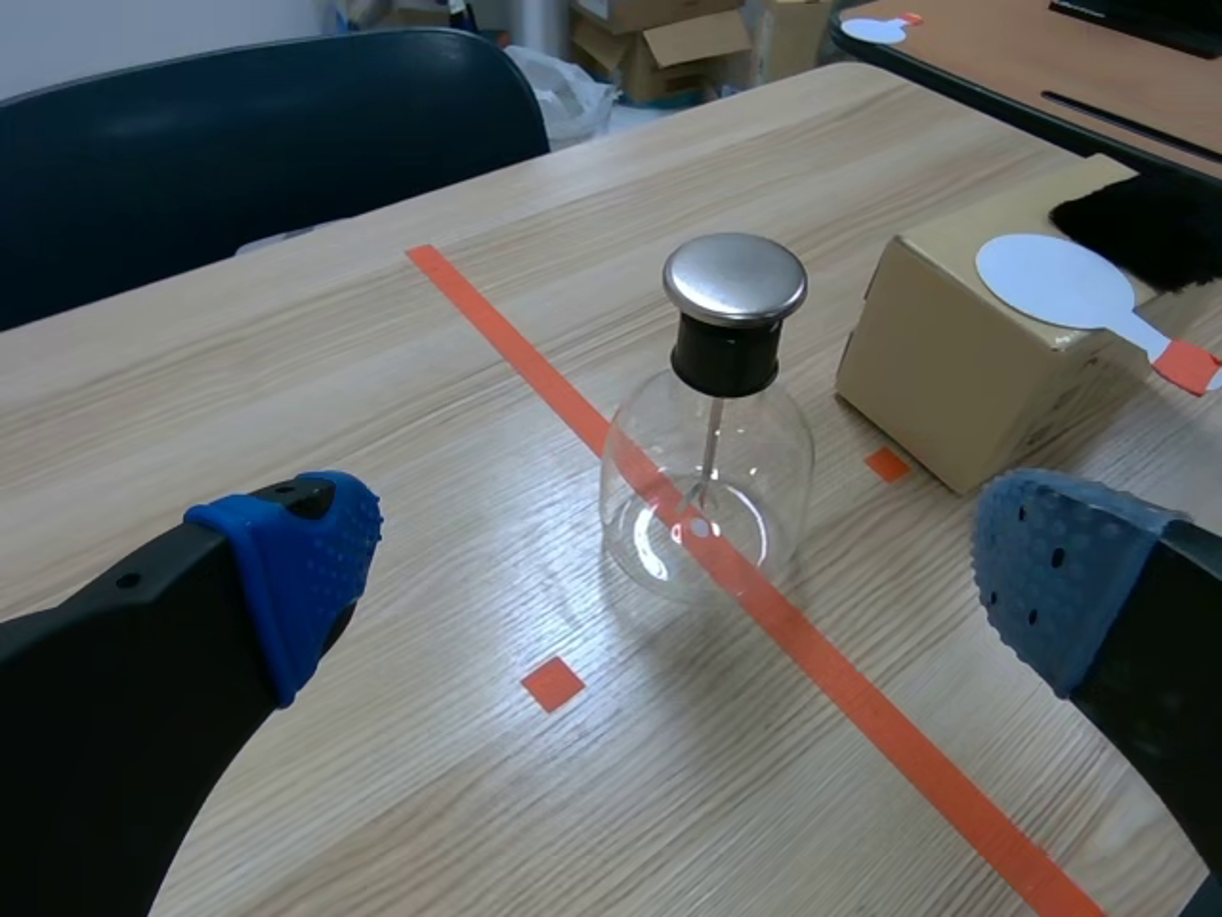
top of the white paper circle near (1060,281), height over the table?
About 0.108 meters.
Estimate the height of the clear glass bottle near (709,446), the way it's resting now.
About 0.154 meters.
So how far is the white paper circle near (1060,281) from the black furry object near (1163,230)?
About 0.072 meters.
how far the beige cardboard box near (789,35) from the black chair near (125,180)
About 1.606 meters.
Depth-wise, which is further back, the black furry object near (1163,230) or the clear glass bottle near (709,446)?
The black furry object.
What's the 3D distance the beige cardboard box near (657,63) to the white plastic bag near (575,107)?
About 0.249 meters.
